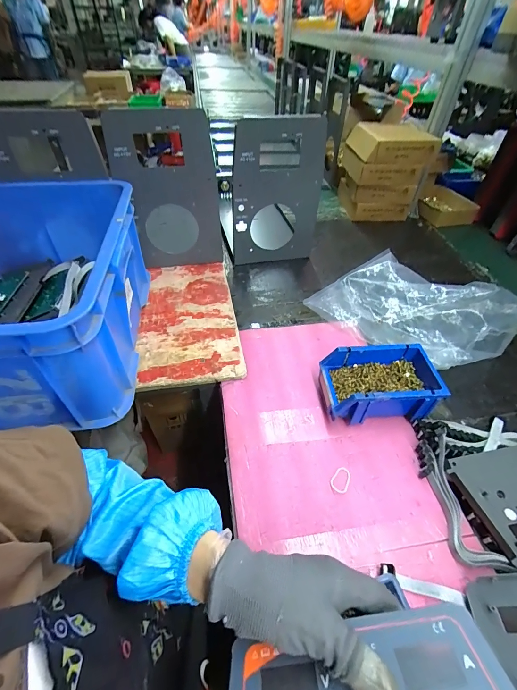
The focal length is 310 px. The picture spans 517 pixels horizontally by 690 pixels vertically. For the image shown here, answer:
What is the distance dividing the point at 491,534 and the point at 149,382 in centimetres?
50.1

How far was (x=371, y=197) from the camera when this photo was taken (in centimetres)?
96.8

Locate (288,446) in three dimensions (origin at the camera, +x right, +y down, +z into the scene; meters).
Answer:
(0.044, 0.146, 0.448)

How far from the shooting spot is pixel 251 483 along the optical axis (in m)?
0.413

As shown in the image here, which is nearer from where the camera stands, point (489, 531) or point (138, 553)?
point (138, 553)

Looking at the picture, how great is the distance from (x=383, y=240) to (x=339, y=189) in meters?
0.331

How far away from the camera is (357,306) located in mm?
684

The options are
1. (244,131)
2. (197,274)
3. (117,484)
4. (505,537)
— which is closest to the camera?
(117,484)

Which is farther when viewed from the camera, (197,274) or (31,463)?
(197,274)

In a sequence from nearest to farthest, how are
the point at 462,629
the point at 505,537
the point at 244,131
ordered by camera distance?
1. the point at 462,629
2. the point at 505,537
3. the point at 244,131

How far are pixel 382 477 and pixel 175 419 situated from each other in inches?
22.42

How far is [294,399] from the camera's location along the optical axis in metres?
0.506

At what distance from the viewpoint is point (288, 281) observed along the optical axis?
0.778 meters

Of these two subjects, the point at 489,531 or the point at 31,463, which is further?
the point at 489,531

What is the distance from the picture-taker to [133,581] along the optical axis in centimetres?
25.7

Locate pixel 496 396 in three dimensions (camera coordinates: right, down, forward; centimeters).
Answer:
(40.2, 8.7, 52.7)

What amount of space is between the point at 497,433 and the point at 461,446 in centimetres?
6.7

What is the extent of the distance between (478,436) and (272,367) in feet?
1.063

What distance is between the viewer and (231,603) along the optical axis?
0.741 feet

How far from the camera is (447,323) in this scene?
0.653 meters

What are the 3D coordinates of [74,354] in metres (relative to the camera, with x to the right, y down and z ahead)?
(-0.225, 0.012, 0.382)

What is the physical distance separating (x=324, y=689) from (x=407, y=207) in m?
1.096

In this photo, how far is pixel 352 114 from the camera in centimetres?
196.4
